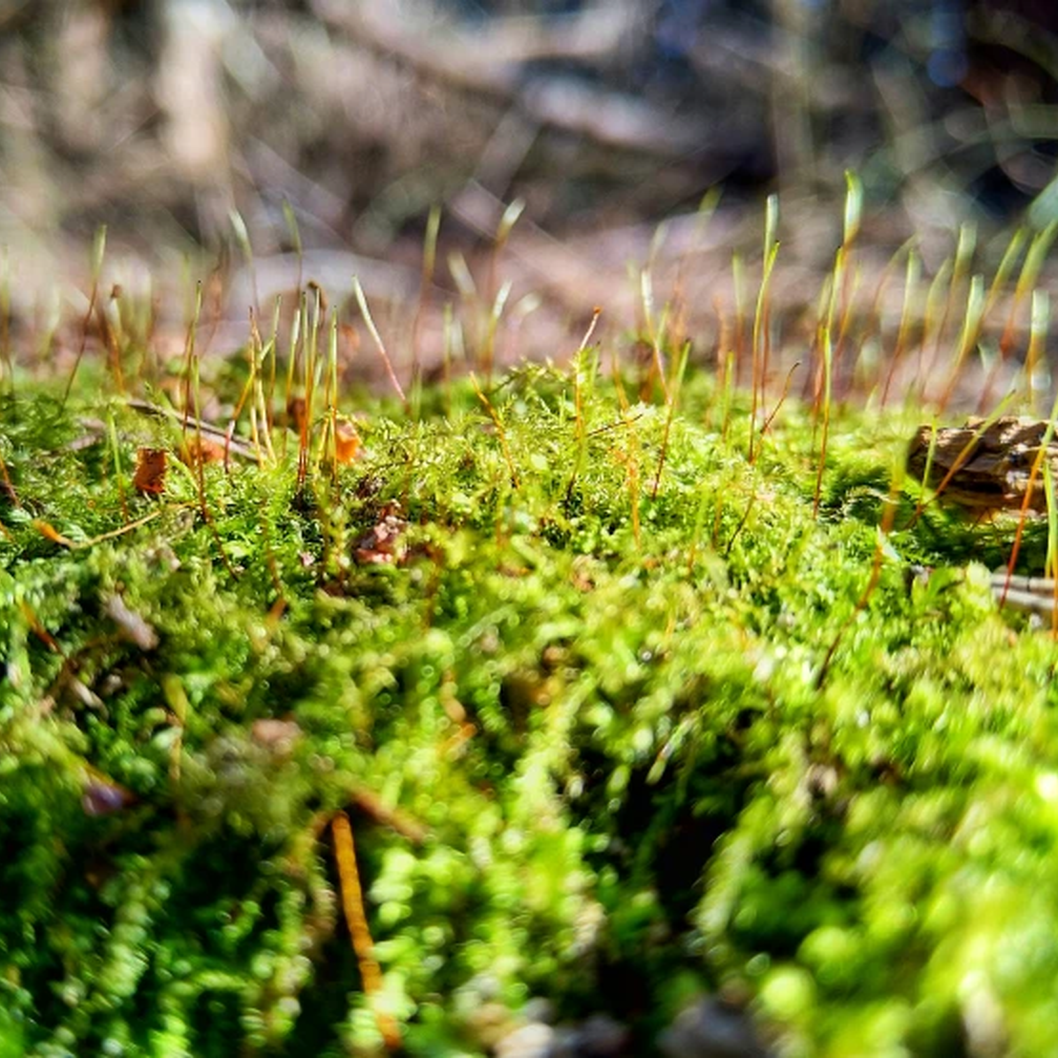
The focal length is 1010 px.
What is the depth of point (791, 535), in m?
0.083
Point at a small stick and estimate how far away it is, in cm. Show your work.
Pixel: (361, 927)
Edges: (335, 816), (390, 1049)
Apparent span = √((390 − 335)² + (1049 − 816)²) = 239 px
Actual span ≈ 1.4 cm
Distance from the camera = focal length × actual span ÷ apparent span = 1010 × 1.4 ÷ 239 = 5.9 cm
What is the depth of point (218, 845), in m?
0.063
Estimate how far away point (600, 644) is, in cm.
6.8
